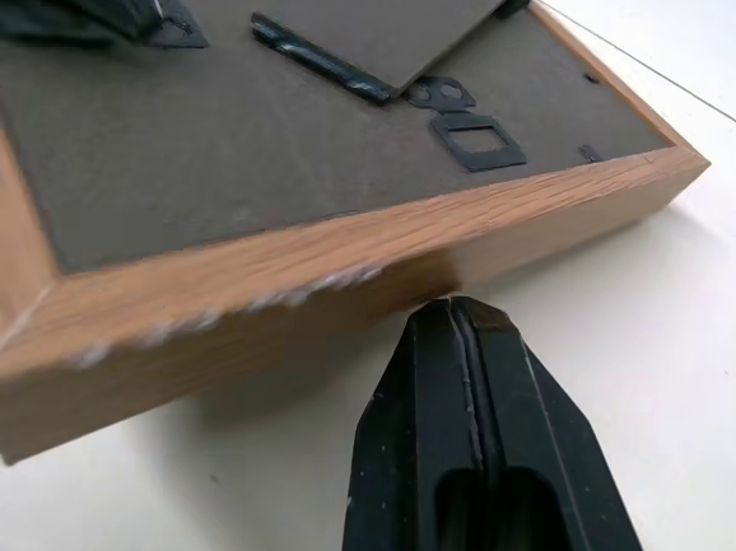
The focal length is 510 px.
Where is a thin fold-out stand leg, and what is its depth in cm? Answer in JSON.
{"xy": [320, 59], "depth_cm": 10.9}
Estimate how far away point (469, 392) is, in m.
0.066
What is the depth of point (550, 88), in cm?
16.1
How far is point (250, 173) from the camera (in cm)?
8.0
